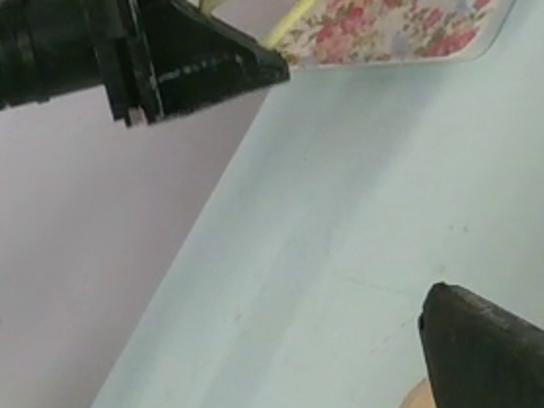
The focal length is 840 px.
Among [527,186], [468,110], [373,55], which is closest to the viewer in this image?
[527,186]

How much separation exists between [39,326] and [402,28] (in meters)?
0.461

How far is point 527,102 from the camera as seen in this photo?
1.706 feet

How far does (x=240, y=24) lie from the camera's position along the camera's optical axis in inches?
33.63

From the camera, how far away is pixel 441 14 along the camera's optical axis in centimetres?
64.1

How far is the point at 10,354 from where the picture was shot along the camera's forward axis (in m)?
0.834

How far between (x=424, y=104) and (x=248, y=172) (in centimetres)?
22.1

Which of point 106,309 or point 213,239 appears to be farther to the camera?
point 106,309

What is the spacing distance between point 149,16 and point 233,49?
51 mm

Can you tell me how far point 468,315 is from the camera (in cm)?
13.3

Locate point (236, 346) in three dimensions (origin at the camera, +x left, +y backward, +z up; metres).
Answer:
(0.029, -0.644, -0.109)

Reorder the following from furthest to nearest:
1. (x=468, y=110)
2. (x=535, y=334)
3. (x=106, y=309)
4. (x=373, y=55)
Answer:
(x=106, y=309), (x=373, y=55), (x=468, y=110), (x=535, y=334)

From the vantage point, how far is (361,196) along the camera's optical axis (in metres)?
0.613

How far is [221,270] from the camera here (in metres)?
0.731

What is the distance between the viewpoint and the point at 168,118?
456 mm

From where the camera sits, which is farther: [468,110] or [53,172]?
[53,172]

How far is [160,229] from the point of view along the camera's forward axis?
0.879m

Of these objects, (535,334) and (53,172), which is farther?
(53,172)

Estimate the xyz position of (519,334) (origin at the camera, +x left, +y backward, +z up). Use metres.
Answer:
(-0.033, -0.119, -0.018)

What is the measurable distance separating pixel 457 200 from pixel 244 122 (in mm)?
411

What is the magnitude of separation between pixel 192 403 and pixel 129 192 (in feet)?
0.910

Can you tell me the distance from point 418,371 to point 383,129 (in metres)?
0.216

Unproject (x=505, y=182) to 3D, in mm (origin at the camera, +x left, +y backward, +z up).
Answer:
(-132, -499, 12)
